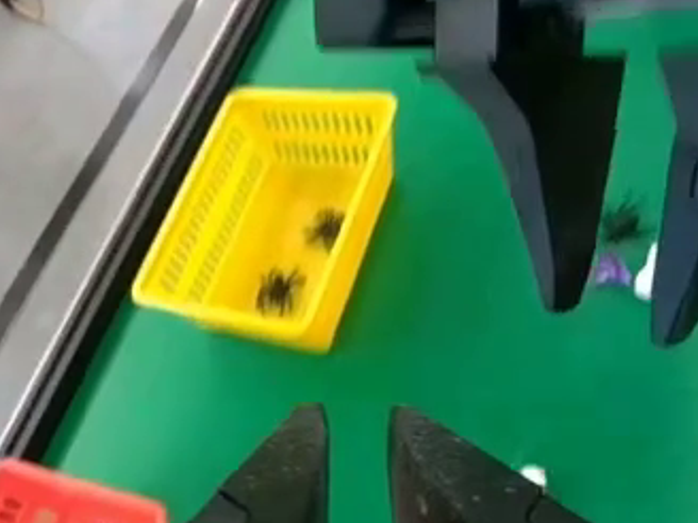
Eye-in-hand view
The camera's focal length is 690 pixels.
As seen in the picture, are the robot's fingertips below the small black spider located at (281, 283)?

yes

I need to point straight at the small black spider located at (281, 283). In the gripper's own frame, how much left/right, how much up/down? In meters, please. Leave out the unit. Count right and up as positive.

-0.019, -0.069

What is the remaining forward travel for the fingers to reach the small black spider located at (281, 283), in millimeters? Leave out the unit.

299

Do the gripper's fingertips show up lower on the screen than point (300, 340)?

yes

